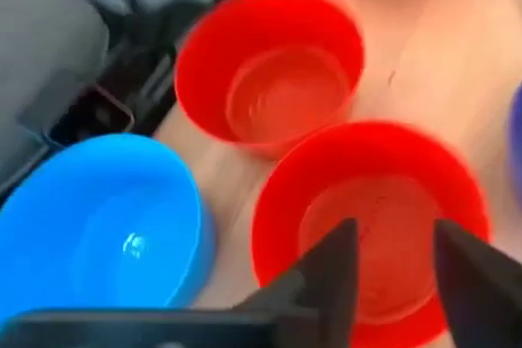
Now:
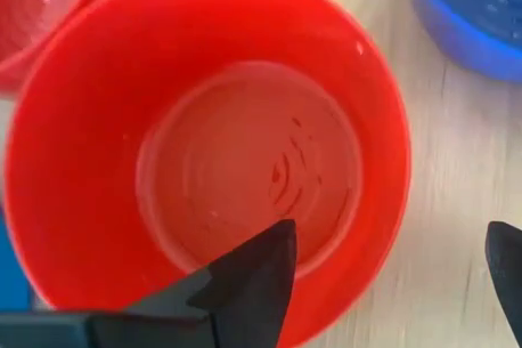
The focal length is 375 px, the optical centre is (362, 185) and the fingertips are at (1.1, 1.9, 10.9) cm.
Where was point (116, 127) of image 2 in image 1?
[309, 188]
